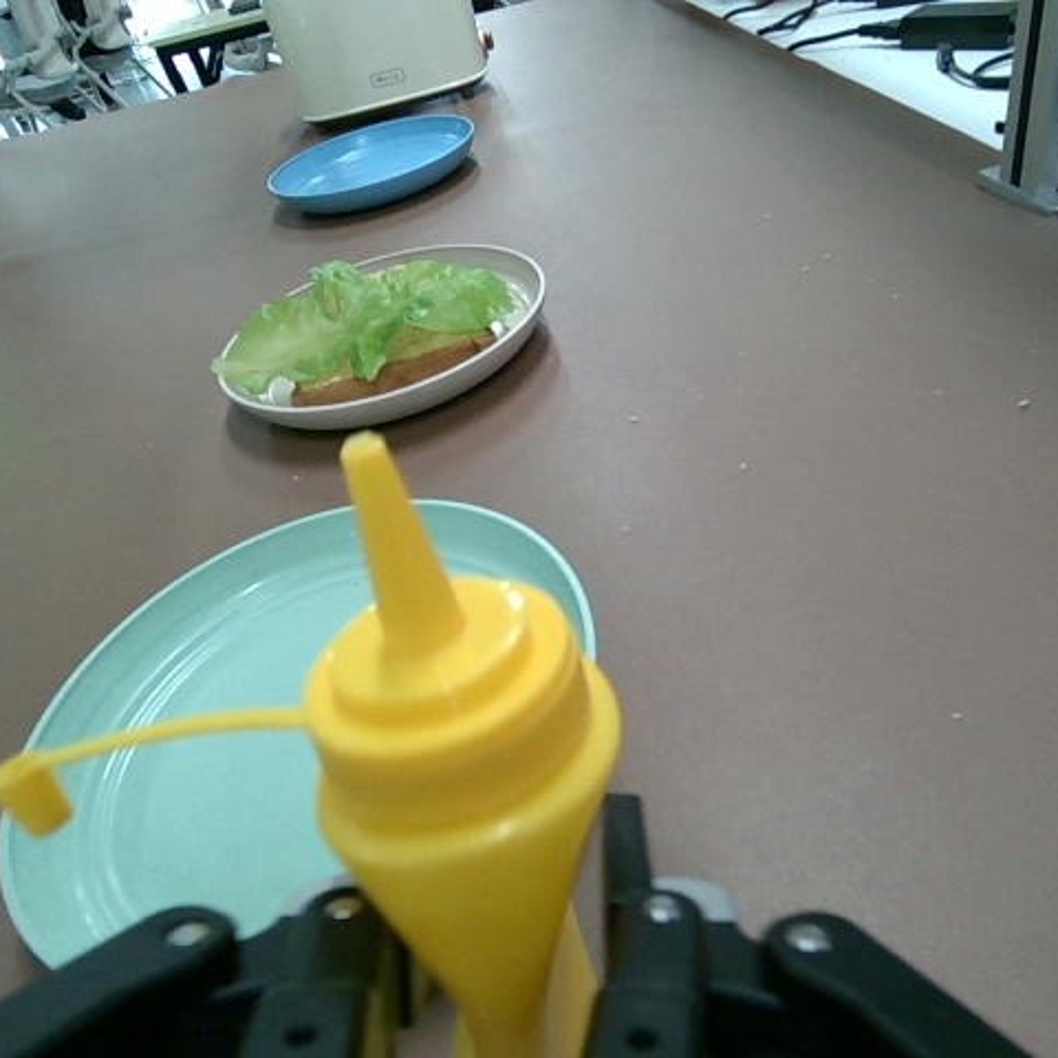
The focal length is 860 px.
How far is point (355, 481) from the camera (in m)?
0.10
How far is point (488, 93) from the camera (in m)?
1.02
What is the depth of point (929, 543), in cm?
31.7
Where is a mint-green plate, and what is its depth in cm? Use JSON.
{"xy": [195, 821], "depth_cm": 27.7}
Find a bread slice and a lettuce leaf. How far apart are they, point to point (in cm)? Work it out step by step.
Bread slice: pixel (435, 351), depth: about 46.9 cm
Lettuce leaf: pixel (342, 325), depth: about 48.2 cm
Gap across the image: about 5.8 cm
Depth gap = 48.2 - 46.9 = 1.3 cm
Straight-line distance = sqrt(gap across the image^2 + depth gap^2) = sqrt(5.8^2 + 1.3^2) = 5.9 cm
